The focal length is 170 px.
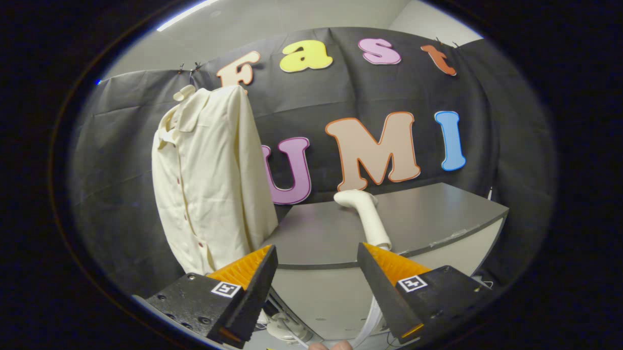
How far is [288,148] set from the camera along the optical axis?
656mm

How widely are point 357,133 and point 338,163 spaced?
151mm

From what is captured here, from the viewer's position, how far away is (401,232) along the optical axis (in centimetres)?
24.3

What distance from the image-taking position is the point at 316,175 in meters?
0.661

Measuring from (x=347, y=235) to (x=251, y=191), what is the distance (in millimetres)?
214

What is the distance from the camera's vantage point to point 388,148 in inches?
23.08

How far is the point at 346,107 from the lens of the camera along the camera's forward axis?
59.2 centimetres

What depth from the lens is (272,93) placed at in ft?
2.052

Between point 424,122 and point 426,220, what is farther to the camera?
point 424,122

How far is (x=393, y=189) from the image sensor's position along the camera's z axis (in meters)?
0.613

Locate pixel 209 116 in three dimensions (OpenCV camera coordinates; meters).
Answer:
(-0.224, -0.148, 0.291)

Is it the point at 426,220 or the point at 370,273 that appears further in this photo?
the point at 426,220

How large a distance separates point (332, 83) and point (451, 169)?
67.0 centimetres

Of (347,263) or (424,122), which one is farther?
(424,122)

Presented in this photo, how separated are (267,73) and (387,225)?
81.7cm

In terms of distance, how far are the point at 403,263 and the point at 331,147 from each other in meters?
0.570

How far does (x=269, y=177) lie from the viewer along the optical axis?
69.8 cm

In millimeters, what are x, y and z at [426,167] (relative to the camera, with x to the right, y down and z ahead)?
(475, -39, 569)

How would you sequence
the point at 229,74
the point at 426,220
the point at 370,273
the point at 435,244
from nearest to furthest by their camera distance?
the point at 370,273 → the point at 435,244 → the point at 426,220 → the point at 229,74

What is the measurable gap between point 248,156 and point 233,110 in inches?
4.78

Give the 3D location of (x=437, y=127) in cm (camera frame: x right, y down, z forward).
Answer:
(53.7, -24.1, 53.3)

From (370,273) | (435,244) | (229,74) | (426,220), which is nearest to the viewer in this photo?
(370,273)

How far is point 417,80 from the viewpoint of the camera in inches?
20.46
